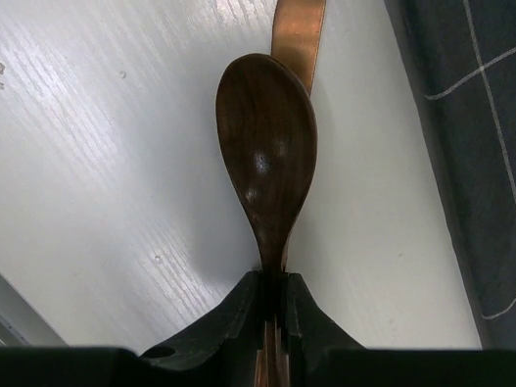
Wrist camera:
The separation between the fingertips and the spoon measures 0.064 m.
